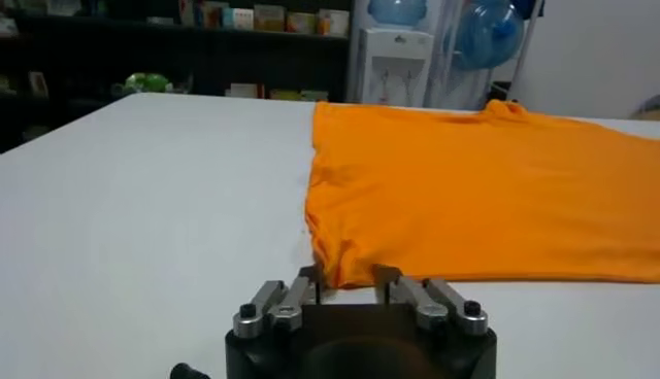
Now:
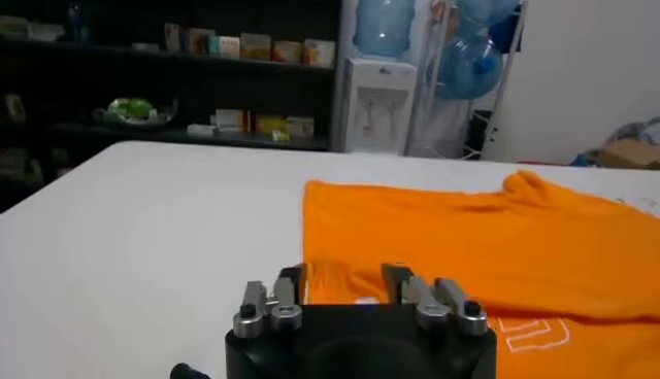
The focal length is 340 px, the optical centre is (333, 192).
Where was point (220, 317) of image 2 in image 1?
[236, 224]
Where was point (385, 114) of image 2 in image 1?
[400, 85]
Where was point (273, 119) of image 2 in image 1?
[287, 94]
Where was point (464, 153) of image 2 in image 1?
hidden
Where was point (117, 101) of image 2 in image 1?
[133, 76]
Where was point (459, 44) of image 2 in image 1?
[478, 10]
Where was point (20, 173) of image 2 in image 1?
hidden
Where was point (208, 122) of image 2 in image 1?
[223, 94]
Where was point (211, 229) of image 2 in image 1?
[227, 159]
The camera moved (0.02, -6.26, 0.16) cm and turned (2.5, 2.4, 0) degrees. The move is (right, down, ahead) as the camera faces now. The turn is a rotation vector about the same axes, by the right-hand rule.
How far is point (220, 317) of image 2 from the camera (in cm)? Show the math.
Same point in image 1: (236, 224)
Lens distortion: small
With the camera's turn undone = (236, 224) rotated by (-2.5, -2.4, 0) degrees = (220, 240)
Disparity in y = 240 - 317 = -77 px
Pixels from centre = 240 - 192 = 48 px
Depth = (focal length * move down - pixels from centre * move ahead) / disparity = (340 * (-6.26) - 48 * 0.16) / (-77) = (-2128.4 - 7.68) / (-77) = -2136.08 / (-77) = 27.7 cm
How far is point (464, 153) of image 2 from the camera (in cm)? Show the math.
Same point in image 1: hidden, so can't triangulate
Estimated depth ≈ 202.5 cm
